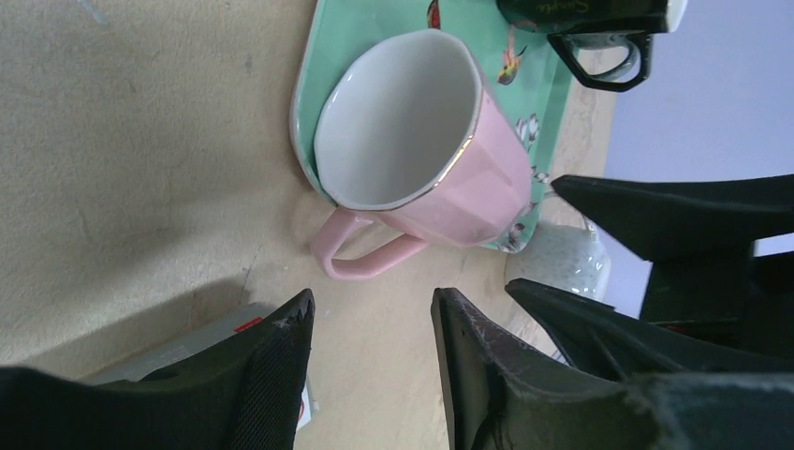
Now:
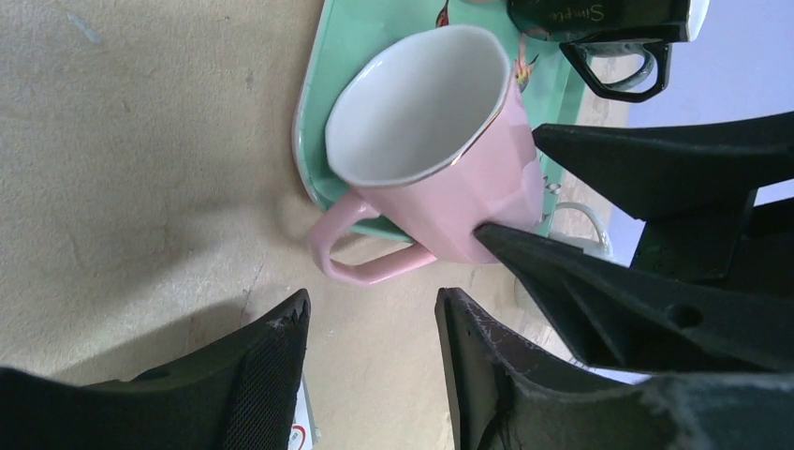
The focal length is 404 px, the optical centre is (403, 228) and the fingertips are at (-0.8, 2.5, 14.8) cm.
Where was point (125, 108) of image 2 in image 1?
[131, 88]
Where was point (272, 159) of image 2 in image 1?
[271, 141]
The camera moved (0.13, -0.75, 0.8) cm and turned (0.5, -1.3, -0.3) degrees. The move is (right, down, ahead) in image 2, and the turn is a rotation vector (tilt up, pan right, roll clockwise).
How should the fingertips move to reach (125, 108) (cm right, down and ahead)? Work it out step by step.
In image 1: (131, 88)
Lens distortion: small
Without the rotation = (131, 88) rotated by (-0.5, 1.3, 0.3) degrees = (146, 93)
Parallax in x = 146 - 125 = 21 px
Pixels from centre = 146 - 403 = -257 px
Depth = (focal length * move right - pixels from centre * move ahead) / parallax = (404 * 0.13 - (-257) * 0.8) / 21 = (52.52 - (-205.6)) / 21 = 258.12 / 21 = 12.3 cm
Right of the camera = (x - centre x) * depth / focal length = (125 - 403) * 12.3 / 404 = -8.5 cm
Down from the camera = (y - centre y) * depth / focal length = (108 - 228) * 12.3 / 404 = -3.7 cm
Offset = (right, down, depth) - fingertips = (-8.5, -3.7, 12.3) - (-0.8, 2.5, 14.8) = (-7.7, -6.2, -2.5) cm
Between the fingers? no
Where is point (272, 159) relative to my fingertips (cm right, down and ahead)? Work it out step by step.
In image 1: (271, 141)
Lens distortion: small
Without the rotation = (271, 141) rotated by (-0.5, 1.3, 0.3) degrees = (282, 145)
Parallax in y = 145 - 159 = -14 px
Pixels from centre = 145 - 228 = -83 px
Depth = (focal length * move down - pixels from centre * move ahead) / parallax = (404 * (-0.75) - (-83) * 0.8) / (-14) = (-303 - (-66.4)) / (-14) = -236.6 / (-14) = 16.9 cm
Right of the camera = (x - centre x) * depth / focal length = (272 - 403) * 16.9 / 404 = -5.5 cm
Down from the camera = (y - centre y) * depth / focal length = (159 - 228) * 16.9 / 404 = -2.9 cm
Offset = (right, down, depth) - fingertips = (-5.5, -2.9, 16.9) - (-0.8, 2.5, 14.8) = (-4.7, -5.4, 2.1) cm
Between the fingers? no
